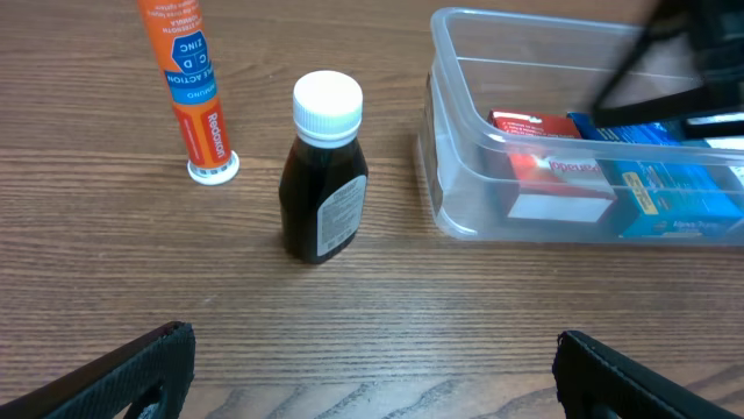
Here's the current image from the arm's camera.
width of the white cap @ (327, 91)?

~28 mm

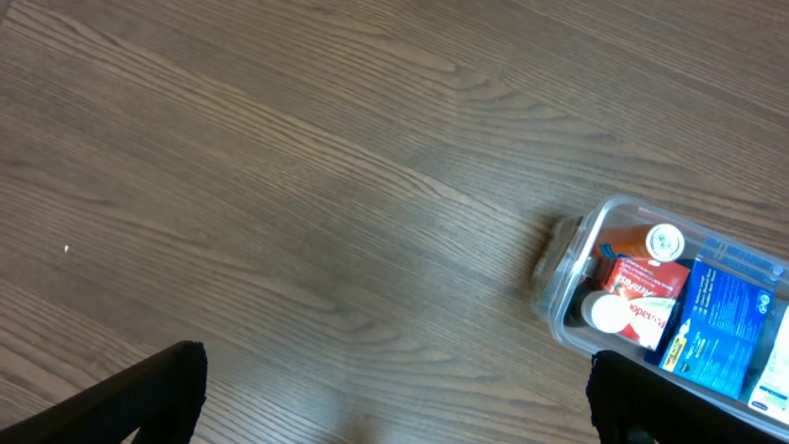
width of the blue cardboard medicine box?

~74 mm

